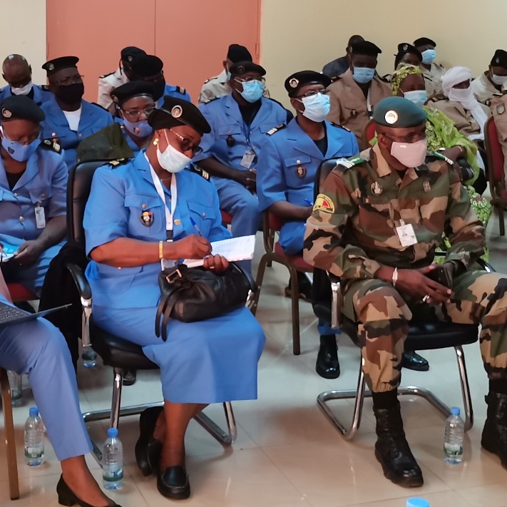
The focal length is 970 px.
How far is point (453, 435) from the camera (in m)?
3.795
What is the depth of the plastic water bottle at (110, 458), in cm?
350.0
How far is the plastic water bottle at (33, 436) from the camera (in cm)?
371.5
